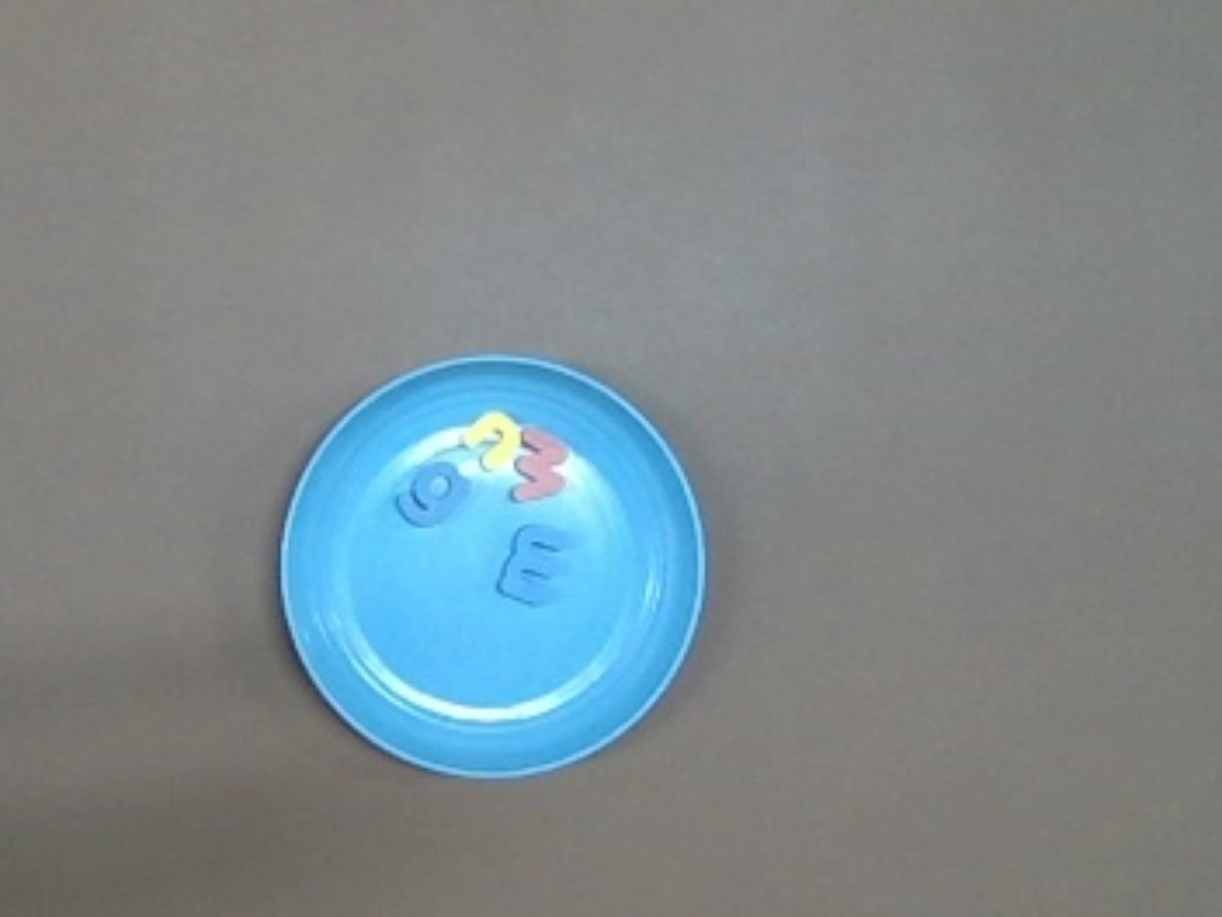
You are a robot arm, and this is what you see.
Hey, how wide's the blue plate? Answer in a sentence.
Measured across, the blue plate comes to 19.6 cm.
